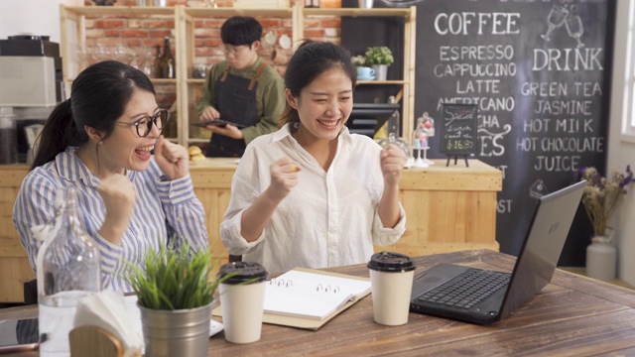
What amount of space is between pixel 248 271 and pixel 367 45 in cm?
416

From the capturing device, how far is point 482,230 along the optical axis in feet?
13.0

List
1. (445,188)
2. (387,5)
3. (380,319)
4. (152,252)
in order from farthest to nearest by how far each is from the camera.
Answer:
(387,5), (445,188), (380,319), (152,252)

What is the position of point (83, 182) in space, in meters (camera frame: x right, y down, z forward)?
(-0.67, 0.01, 1.91)

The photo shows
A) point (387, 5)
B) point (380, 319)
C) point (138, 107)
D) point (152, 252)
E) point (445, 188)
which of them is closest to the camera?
point (152, 252)

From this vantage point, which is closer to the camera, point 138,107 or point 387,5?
point 138,107

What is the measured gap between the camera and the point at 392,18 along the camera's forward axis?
5.17 metres

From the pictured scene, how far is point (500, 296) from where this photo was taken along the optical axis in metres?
1.58

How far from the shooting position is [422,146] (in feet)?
13.5

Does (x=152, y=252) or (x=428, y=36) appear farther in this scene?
(x=428, y=36)

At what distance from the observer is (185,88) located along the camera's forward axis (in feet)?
16.4

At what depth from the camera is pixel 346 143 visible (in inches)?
89.7

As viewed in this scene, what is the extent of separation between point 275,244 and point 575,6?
154 inches

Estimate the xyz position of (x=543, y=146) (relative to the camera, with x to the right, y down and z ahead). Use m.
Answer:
(1.76, -0.25, 5.24)

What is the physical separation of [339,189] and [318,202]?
0.28ft

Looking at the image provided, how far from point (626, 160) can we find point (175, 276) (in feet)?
14.6

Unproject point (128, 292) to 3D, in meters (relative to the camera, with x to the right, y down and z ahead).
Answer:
(-0.48, 0.29, 1.72)

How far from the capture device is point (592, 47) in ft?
16.8

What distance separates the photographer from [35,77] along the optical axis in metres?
4.27

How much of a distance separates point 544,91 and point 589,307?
3911mm

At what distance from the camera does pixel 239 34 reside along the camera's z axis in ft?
14.6

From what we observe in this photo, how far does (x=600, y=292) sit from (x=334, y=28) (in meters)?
3.91

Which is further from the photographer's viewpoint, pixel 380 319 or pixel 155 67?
pixel 155 67
